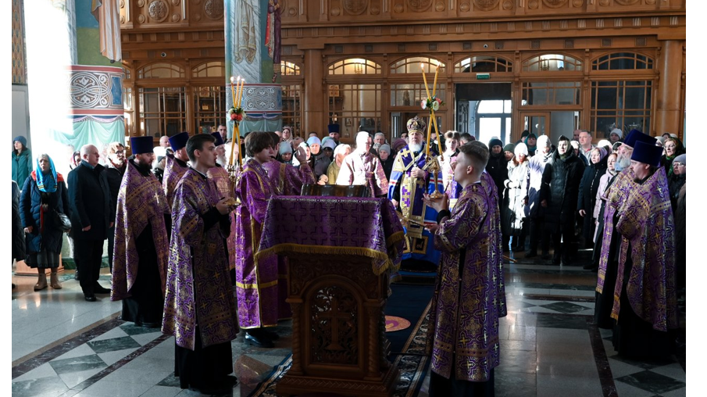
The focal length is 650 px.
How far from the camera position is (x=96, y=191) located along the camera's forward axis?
6633 millimetres

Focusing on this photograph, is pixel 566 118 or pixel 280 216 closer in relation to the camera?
pixel 280 216

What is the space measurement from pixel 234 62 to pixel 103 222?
12.1 ft

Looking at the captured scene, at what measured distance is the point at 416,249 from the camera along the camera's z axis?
24.3 ft

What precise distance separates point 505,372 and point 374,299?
1.24m

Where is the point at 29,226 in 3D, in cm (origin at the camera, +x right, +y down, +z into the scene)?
(-334, 29, 671)

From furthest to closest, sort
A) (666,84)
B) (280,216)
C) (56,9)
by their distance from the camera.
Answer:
(666,84)
(56,9)
(280,216)

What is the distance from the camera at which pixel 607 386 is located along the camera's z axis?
163 inches

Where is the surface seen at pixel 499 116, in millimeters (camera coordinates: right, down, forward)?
(3191, -1782, 14340)

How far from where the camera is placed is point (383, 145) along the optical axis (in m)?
10.8

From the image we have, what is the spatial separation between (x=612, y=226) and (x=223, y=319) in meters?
2.96

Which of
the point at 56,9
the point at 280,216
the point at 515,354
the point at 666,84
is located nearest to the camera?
the point at 280,216

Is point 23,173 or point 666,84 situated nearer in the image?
point 23,173

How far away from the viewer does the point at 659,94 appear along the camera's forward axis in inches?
532

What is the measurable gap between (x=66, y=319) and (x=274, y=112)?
15.5 feet

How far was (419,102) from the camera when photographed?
1456 centimetres

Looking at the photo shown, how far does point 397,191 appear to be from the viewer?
24.2ft

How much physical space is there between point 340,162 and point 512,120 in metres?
6.59

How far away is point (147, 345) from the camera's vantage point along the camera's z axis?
16.5 ft

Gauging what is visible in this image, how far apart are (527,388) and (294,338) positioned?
4.93ft

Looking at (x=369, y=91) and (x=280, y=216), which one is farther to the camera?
(x=369, y=91)

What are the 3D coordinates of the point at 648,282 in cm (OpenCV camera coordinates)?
(208, 59, 463)

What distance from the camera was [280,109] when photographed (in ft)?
32.2
